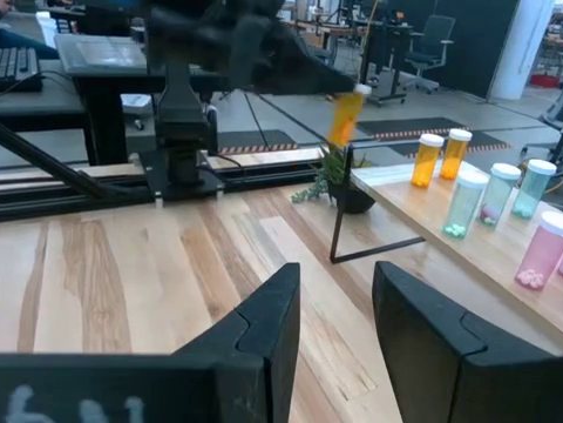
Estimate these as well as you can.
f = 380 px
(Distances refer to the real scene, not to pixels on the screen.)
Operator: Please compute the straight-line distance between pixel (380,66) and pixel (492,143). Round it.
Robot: 74 inches
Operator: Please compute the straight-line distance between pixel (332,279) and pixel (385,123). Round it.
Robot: 153 inches
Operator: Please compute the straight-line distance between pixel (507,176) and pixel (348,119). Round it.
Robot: 7 inches
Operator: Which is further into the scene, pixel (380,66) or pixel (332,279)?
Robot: Pixel (380,66)
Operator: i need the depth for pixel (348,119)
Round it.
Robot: 15 inches
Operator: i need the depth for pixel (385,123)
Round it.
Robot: 162 inches
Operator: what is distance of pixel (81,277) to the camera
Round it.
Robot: 20 inches
